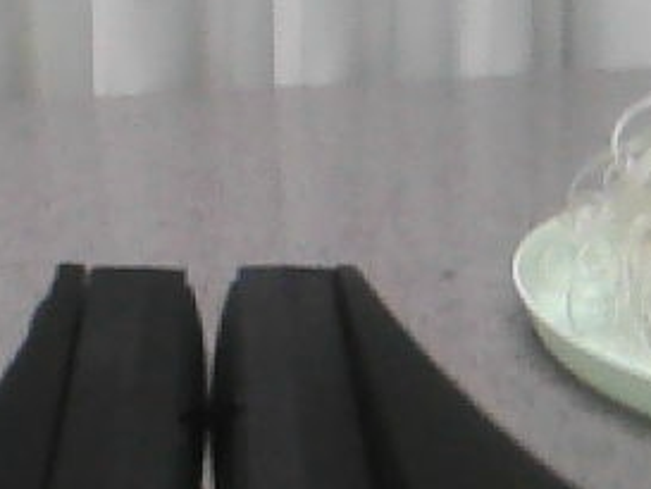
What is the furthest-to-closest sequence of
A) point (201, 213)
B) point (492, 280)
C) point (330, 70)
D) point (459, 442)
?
point (330, 70) → point (201, 213) → point (492, 280) → point (459, 442)

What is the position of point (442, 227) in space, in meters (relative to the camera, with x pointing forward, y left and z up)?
(0.543, -0.053, 0.008)

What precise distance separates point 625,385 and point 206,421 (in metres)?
0.295

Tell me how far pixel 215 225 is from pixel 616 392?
0.223 meters

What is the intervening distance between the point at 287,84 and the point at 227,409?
0.724 metres

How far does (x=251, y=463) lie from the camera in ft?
0.294

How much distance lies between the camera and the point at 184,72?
0.812m

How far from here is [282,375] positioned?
0.328ft

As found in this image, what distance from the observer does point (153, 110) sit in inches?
30.06

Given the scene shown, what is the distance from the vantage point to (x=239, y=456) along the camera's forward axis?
90 mm

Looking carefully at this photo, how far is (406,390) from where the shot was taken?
9.3 centimetres

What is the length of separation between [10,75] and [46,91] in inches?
1.10

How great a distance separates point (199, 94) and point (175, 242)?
28.9cm

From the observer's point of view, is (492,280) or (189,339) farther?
(492,280)

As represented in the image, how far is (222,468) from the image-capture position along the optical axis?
9.1 cm

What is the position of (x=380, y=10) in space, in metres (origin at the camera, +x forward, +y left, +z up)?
(0.813, -0.039, 0.163)

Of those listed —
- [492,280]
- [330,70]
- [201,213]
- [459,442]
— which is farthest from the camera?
[330,70]

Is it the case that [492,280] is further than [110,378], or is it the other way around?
[492,280]

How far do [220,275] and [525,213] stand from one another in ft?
0.499

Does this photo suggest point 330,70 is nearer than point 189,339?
No

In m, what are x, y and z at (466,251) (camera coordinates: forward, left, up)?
(0.514, -0.060, -0.002)

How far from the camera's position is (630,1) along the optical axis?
0.820m

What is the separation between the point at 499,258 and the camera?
0.505 meters
